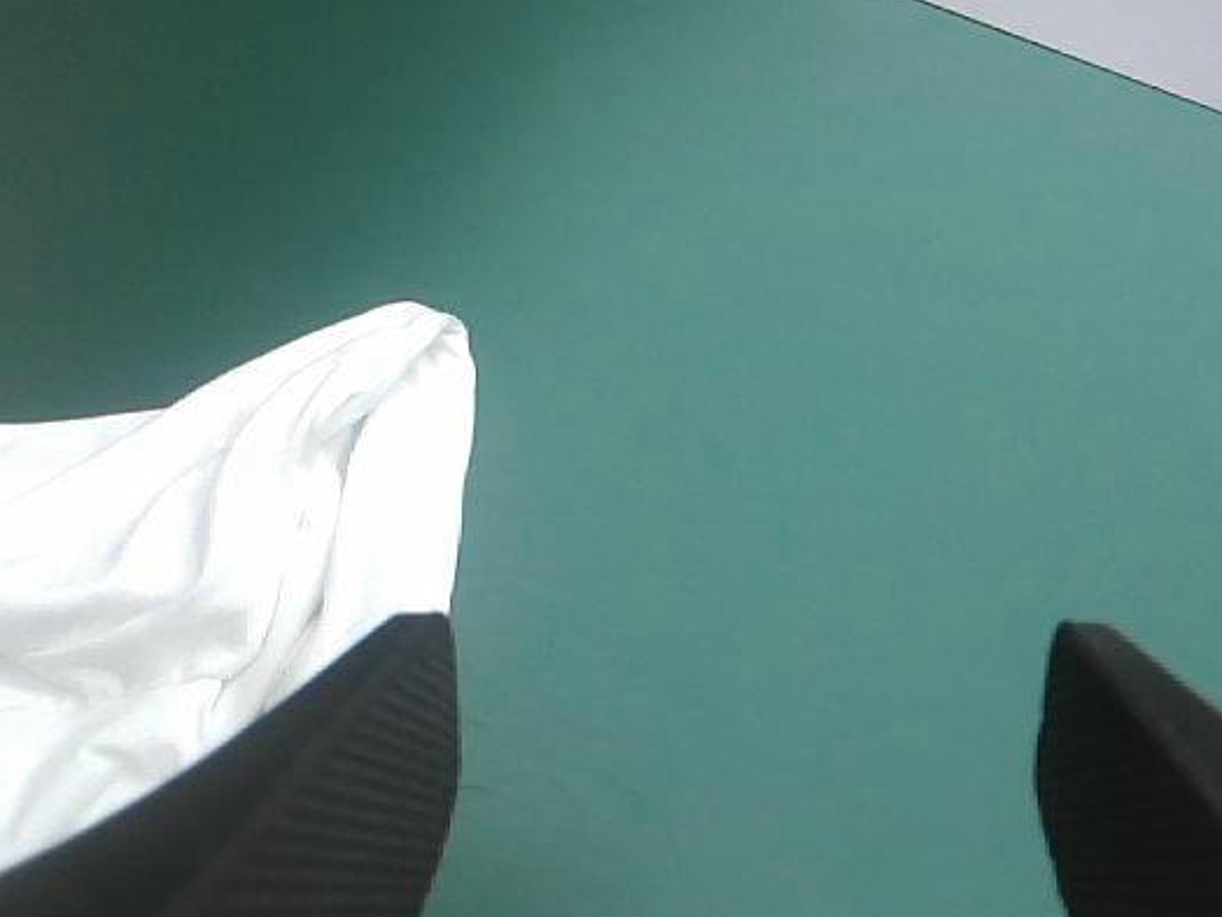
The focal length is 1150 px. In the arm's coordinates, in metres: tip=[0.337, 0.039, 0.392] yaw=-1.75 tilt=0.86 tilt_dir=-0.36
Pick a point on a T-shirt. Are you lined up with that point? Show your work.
T-shirt: pixel (206, 521)
Spot straight below the gripper: (540, 898)
Gap right in the image ~ -0.129 m
Gap up in the image ~ 0.117 m
Image right, in the arm's axes = (cos(yaw), sin(yaw)) = (cos(-1.75), sin(-1.75)) = (-0.178, -0.984)
Image up, in the arm's axes = (-sin(yaw), cos(yaw)) = (0.984, -0.178)
Move = gap right * image right + gap up * image up = -0.129 * (-0.178, -0.984) + 0.117 * (0.984, -0.178) = (0.138, 0.106) m
Target = tip + move = (0.337, 0.039) + (0.138, 0.106) = (0.475, 0.145) m
Length of the move = sqrt(0.138**2 + 0.106**2) = 0.174 m
Lined up (within 0.02 m)? 0.174 >= 0.02, so no
